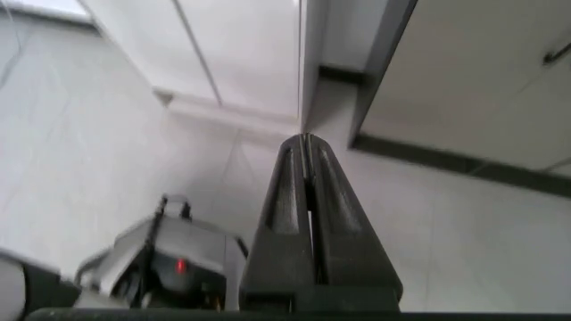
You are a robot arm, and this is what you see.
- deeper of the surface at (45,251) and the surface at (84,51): the surface at (84,51)
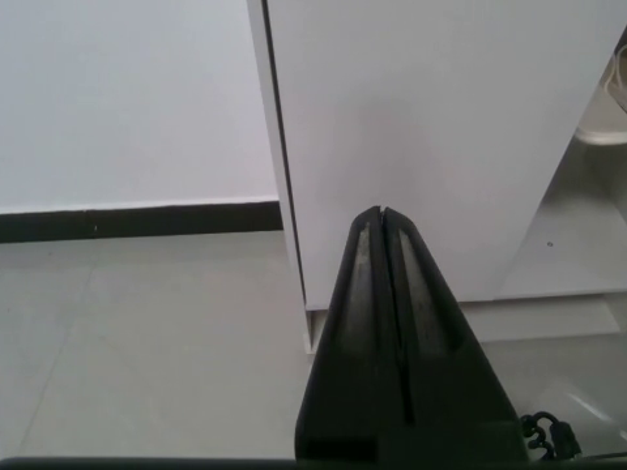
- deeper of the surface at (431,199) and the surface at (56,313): the surface at (56,313)
